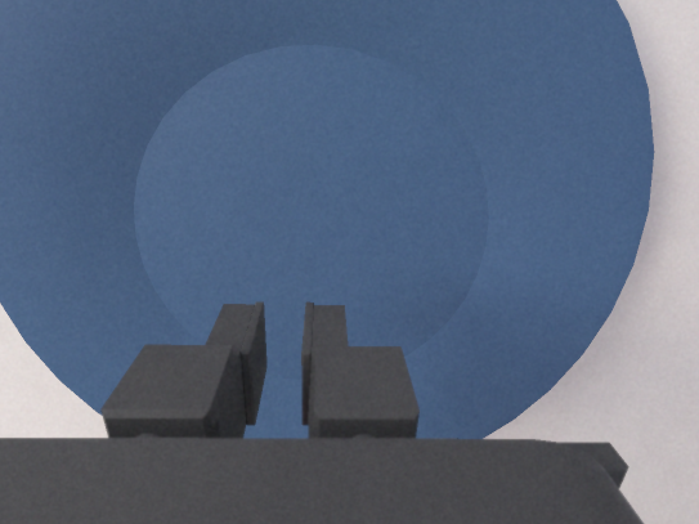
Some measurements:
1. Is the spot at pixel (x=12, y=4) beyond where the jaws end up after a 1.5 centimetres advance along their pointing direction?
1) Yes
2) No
1
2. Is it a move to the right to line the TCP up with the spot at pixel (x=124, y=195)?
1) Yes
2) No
2
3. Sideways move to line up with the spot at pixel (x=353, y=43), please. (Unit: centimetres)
Right: 2.0 centimetres.
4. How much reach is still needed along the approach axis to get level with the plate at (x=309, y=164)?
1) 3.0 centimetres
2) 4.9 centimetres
2
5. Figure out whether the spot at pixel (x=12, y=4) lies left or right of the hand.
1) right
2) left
2
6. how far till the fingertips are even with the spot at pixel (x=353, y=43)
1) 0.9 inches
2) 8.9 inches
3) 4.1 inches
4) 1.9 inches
4
